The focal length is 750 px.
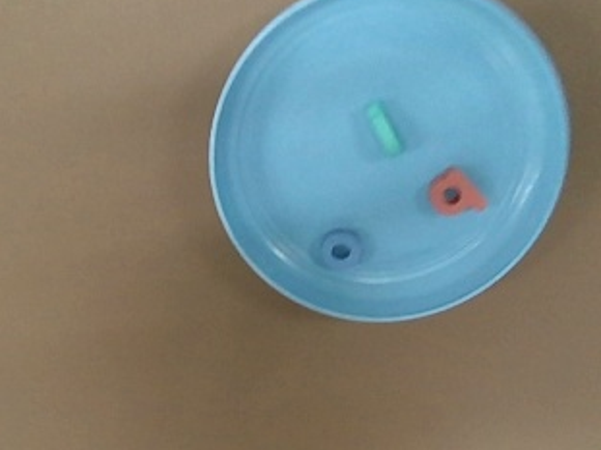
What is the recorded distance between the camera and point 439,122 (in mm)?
442

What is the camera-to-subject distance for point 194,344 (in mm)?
500

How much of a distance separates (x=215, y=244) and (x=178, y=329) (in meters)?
0.07

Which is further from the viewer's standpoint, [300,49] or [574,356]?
[574,356]

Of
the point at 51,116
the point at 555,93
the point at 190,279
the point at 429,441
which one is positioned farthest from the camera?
the point at 429,441

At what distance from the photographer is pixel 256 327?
1.621ft

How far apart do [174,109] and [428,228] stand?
167 millimetres

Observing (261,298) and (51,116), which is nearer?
(51,116)

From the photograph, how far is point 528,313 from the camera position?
489 millimetres

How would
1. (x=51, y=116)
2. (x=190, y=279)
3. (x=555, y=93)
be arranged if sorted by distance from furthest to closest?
(x=190, y=279) → (x=51, y=116) → (x=555, y=93)

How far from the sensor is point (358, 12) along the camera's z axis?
0.42m

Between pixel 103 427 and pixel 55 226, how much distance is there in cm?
15.6

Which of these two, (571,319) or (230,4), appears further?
(571,319)

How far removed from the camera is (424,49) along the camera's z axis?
42.7 centimetres

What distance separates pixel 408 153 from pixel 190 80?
0.438 feet

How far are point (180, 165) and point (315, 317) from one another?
13.2 centimetres

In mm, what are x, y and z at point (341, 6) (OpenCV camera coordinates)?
(21, -115, 415)

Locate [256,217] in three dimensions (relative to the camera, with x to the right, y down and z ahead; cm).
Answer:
(-2.7, -0.4, 45.3)

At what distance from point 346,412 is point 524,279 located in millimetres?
150

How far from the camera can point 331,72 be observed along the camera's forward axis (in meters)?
0.43

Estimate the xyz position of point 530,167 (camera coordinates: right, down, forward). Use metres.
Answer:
(0.130, -0.032, 0.440)

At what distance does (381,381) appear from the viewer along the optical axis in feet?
1.67

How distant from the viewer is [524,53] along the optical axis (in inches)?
16.23
